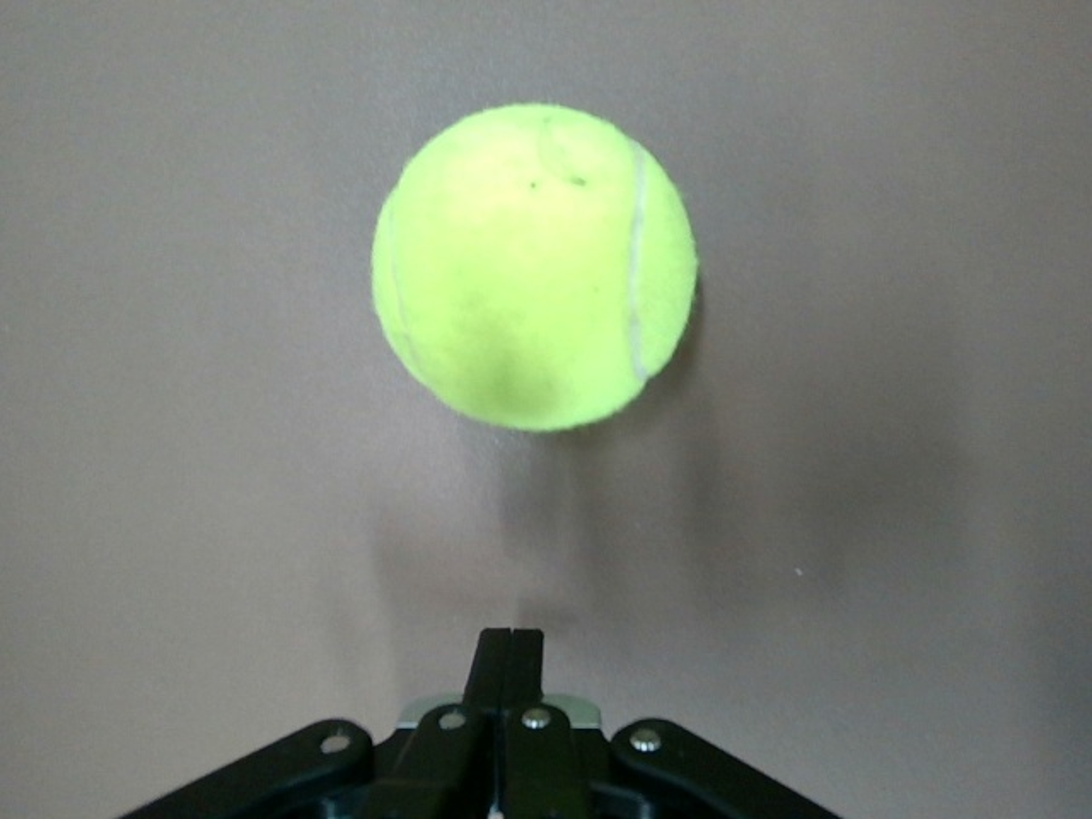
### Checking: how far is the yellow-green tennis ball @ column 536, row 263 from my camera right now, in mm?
The distance from the camera to the yellow-green tennis ball @ column 536, row 263 is 128 millimetres.

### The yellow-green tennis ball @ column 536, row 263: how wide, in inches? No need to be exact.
The breadth of the yellow-green tennis ball @ column 536, row 263 is about 3 inches.

